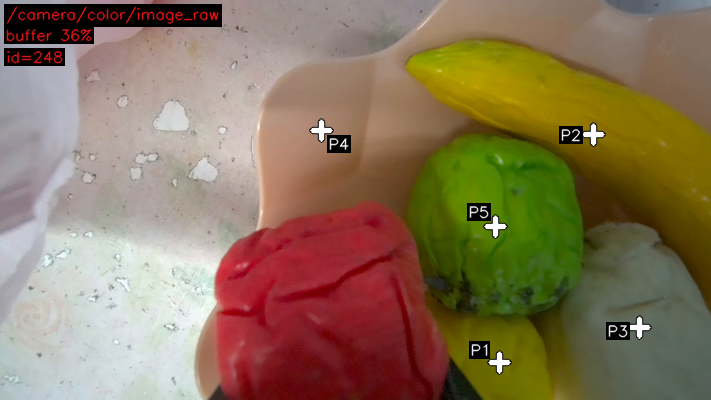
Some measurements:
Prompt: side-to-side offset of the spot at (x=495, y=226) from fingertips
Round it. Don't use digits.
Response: right: five centimetres

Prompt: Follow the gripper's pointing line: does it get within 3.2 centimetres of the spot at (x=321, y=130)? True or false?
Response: false

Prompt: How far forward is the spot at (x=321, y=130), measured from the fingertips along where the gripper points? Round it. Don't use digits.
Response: five centimetres

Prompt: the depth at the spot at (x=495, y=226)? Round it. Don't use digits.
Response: nine centimetres

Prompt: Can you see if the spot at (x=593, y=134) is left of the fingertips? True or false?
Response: false

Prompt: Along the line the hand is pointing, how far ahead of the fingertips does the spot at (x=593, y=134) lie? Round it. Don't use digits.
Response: four centimetres

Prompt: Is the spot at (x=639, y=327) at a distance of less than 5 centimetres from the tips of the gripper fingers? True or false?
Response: false

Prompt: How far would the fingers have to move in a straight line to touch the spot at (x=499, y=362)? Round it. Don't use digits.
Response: six centimetres

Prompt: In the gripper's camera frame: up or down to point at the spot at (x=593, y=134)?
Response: up

